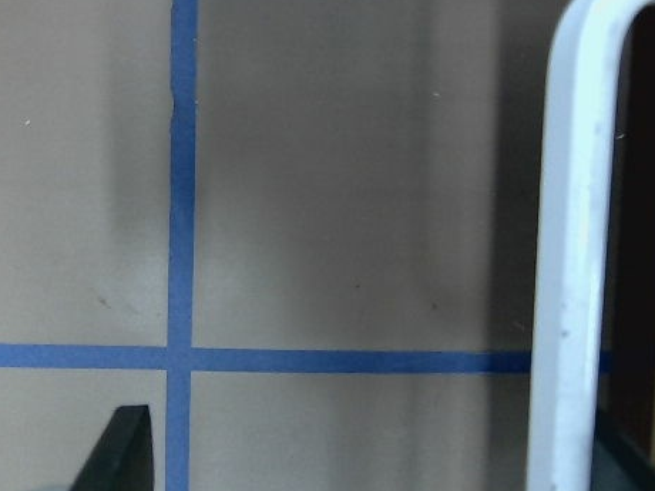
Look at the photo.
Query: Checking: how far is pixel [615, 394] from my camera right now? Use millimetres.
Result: It's about 305 millimetres away.
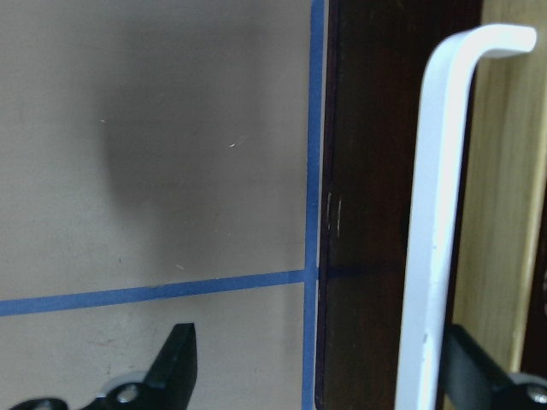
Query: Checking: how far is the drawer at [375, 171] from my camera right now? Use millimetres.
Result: It's about 228 millimetres away.
